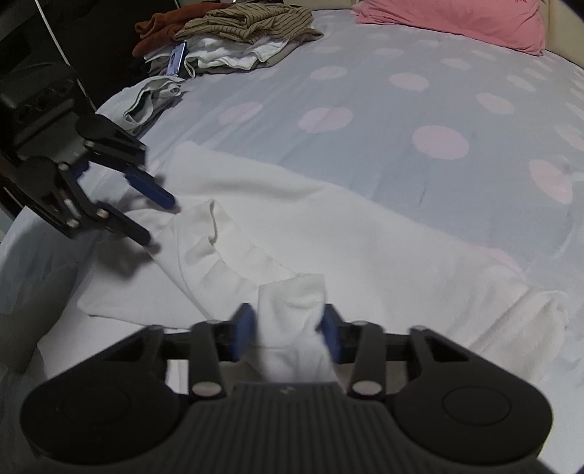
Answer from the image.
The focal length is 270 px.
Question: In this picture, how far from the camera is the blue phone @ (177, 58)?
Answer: ~23.0in

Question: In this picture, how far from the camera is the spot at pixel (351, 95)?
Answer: ~13.9in

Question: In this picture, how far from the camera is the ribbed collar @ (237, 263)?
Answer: ~7.3in

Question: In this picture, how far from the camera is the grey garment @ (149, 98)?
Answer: ~17.6in

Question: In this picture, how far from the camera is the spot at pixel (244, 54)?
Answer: ~20.4in

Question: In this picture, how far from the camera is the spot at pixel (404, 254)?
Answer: ~7.5in

